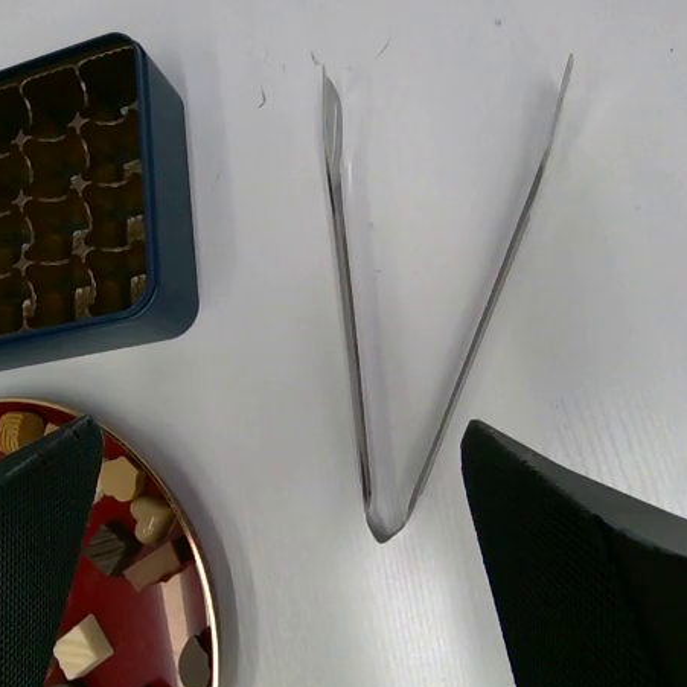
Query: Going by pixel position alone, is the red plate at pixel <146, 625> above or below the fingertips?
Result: below
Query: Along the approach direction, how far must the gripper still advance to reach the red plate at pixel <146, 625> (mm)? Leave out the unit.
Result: 25
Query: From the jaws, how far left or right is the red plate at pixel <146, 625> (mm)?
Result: 82 to the left
